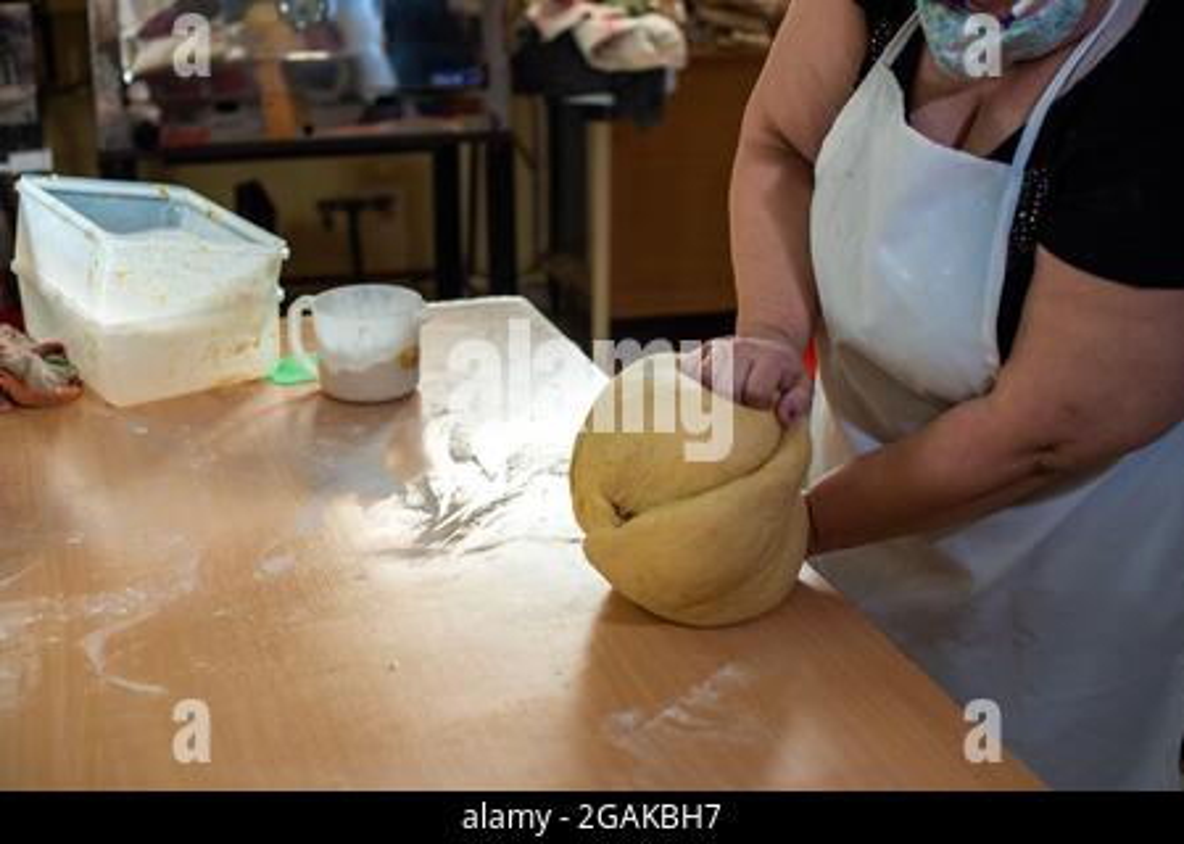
Now find how far the white plastic container at pixel <146, 286> is from the ball of bread dough at pixel <689, 502>.
1. 123 cm
2. 187 cm
3. 80 cm
4. 53 cm
3.
How broad is the ball of bread dough at pixel <689, 502>?
1. 15 cm
2. 26 cm
3. 47 cm
4. 8 cm
2.
How wide is the white plastic container at pixel <146, 286>, so I know how far to open the claw?
1. 26 cm
2. 57 cm
1.
